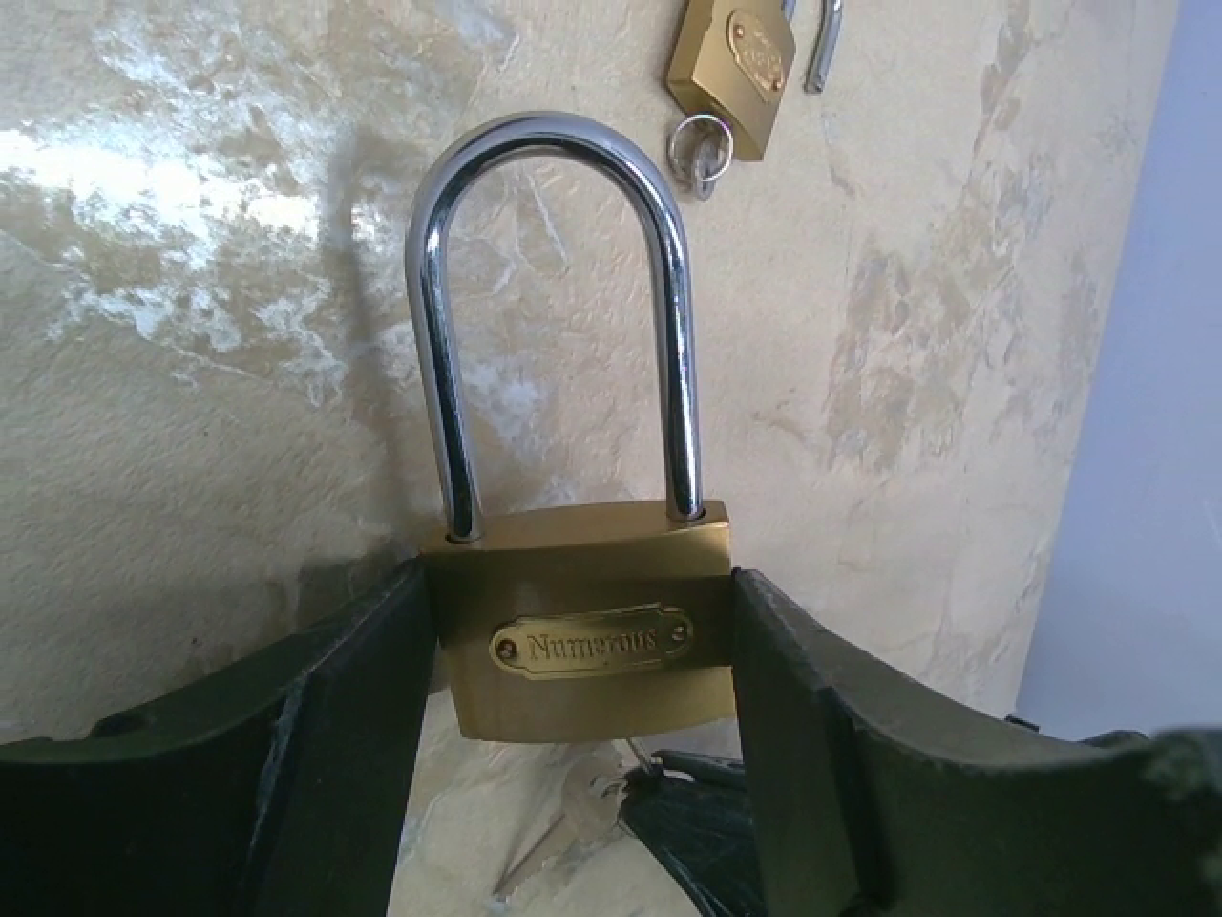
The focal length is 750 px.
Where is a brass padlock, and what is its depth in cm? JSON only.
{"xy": [583, 616], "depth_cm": 13.7}
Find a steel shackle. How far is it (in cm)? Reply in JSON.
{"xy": [587, 142], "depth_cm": 12.0}
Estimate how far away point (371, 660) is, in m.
0.108
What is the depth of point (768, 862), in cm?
11.3
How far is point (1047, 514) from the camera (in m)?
0.526
